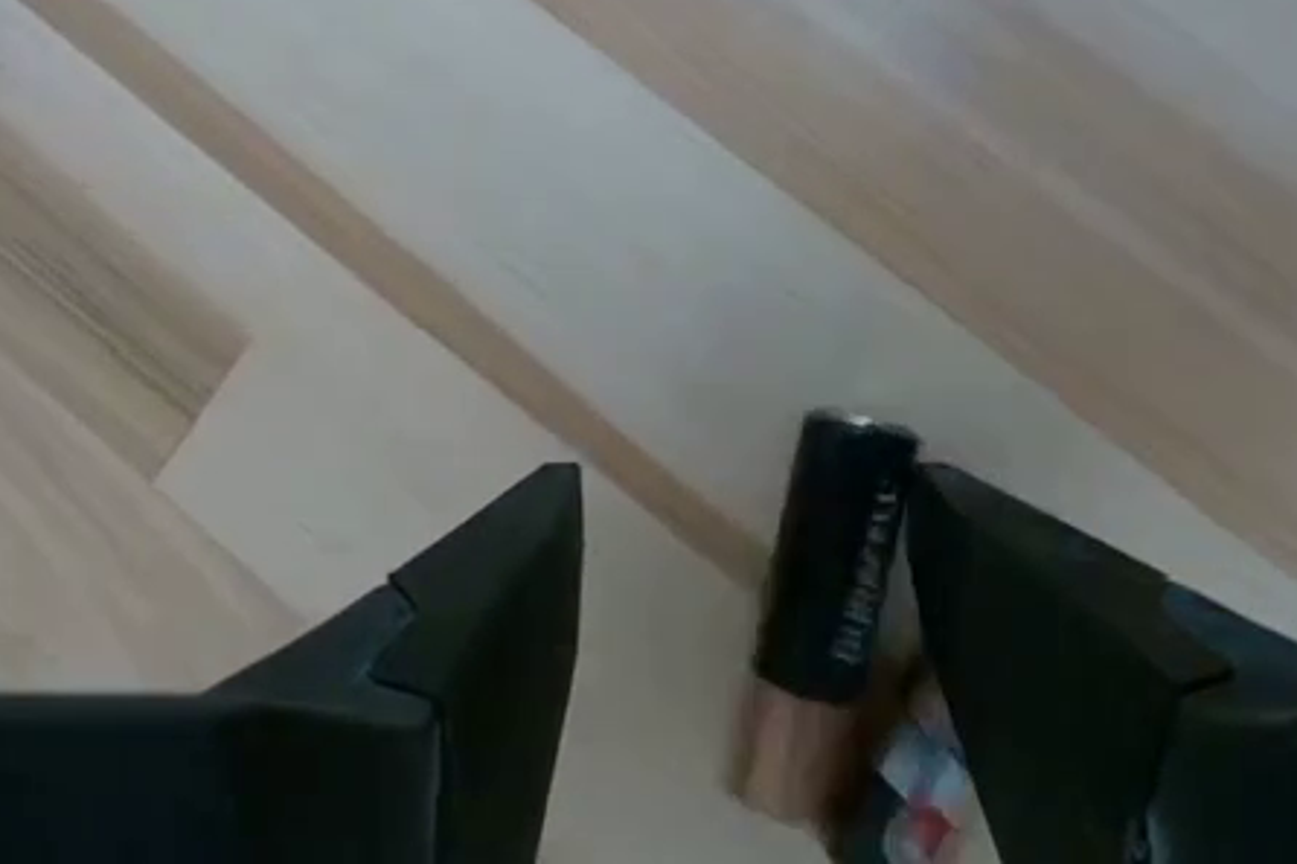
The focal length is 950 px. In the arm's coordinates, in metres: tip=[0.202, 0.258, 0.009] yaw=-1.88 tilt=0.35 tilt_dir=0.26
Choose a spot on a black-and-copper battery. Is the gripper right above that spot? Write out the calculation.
Black-and-copper battery: at (827, 589)
Where the gripper would land: (760, 470)
Offset right in the image ≈ 0.010 m
Offset up in the image ≈ -0.012 m
Image right, in the arm's axes = (cos(yaw), sin(yaw)) = (cos(-1.88), sin(-1.88)) = (-0.304, -0.953)
Image up, in the arm's axes = (-sin(yaw), cos(yaw)) = (0.953, -0.304)
Move = offset right × image right + offset up × image up = 0.010 × (-0.304, -0.953) + (-0.012) × (0.953, -0.304) = (-0.014, -0.006) m
Goal = tip + move = (0.202, 0.258) + (-0.014, -0.006) = (0.188, 0.252) m
Length of the move = √((-0.014)² + (-0.006)²) = 0.015 m
Lined up (within 0.02 m)? 0.015 < 0.02, so yes
